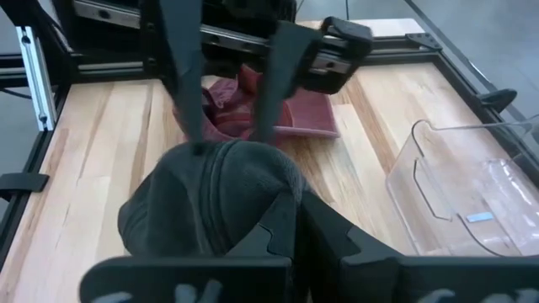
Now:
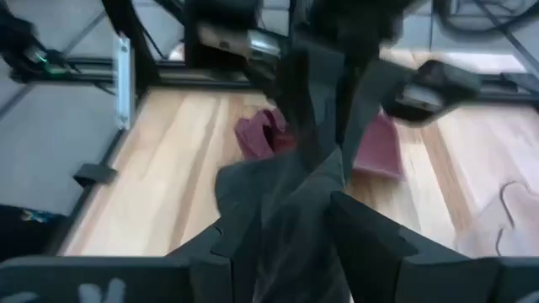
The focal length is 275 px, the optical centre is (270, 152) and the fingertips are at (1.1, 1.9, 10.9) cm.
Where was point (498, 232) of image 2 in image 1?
[414, 164]
